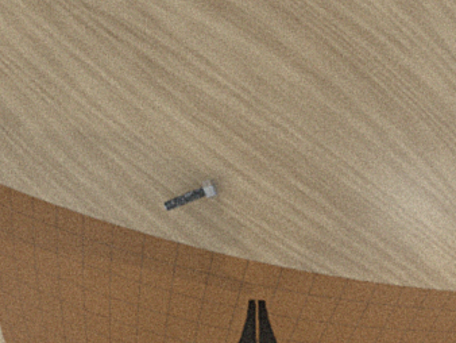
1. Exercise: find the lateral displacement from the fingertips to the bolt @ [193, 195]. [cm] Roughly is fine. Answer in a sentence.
The lateral offset of the bolt @ [193, 195] from the gripper fingertips is 3 cm to the left.
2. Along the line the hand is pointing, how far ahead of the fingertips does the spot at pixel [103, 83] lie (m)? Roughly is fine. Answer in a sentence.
Ignoring sideways offset, the spot at pixel [103, 83] is ahead of the fingertips along the approach axis by 0.01 m.
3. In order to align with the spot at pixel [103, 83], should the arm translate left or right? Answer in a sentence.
The spot at pixel [103, 83] lies to the gripper's left.
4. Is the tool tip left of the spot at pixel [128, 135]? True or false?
False.
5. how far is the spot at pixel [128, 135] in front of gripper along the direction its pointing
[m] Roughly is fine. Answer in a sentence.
Along where the gripper points, the separation between its tips and the spot at pixel [128, 135] is 0.01 m.
